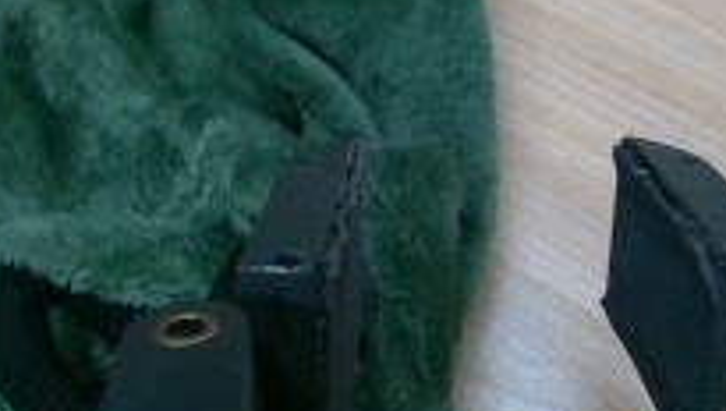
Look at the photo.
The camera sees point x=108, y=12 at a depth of 17 centimetres.
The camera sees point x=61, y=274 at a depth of 11 centimetres.
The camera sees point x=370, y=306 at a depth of 9 centimetres.
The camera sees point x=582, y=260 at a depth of 14 centimetres.
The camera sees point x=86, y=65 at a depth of 17 centimetres.
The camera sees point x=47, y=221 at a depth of 12 centimetres.
